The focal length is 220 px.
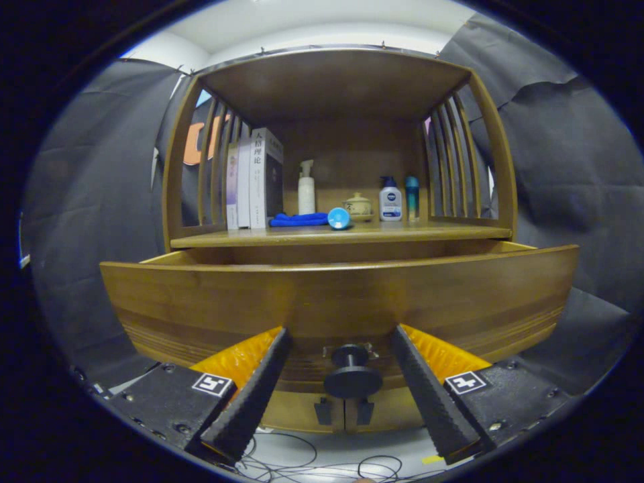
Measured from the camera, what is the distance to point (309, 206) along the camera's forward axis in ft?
1.811

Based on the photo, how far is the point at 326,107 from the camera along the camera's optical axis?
47.3 centimetres

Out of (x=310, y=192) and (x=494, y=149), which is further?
(x=310, y=192)

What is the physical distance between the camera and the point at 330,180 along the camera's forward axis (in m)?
0.583

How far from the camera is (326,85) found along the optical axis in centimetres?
35.9

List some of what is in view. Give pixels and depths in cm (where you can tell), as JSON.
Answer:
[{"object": "white spray bottle", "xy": [306, 188], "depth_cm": 54.7}, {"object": "wooden drawer", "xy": [336, 302], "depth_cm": 13.3}, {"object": "little lidded pot", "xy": [358, 206], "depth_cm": 51.2}, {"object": "cabinet", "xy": [336, 73]}, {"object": "white pump bottle", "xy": [390, 200], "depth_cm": 54.1}, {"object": "folded blue cloth", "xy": [299, 219], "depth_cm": 46.7}]

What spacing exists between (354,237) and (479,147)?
0.963m

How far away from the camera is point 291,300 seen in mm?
135

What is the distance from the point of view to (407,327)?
127mm

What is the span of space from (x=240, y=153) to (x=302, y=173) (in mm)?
188

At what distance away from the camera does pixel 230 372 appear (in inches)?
3.12

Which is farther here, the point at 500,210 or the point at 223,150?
the point at 223,150

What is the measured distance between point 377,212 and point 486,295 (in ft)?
1.565

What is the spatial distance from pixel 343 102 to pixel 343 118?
0.098 meters

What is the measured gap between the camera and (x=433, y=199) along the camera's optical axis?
0.536m

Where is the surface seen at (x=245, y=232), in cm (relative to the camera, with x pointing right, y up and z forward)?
(-13.5, 1.8, 36.2)

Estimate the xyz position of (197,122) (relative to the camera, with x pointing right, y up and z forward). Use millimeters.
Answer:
(-695, 732, 834)

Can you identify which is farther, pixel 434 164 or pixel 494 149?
pixel 434 164
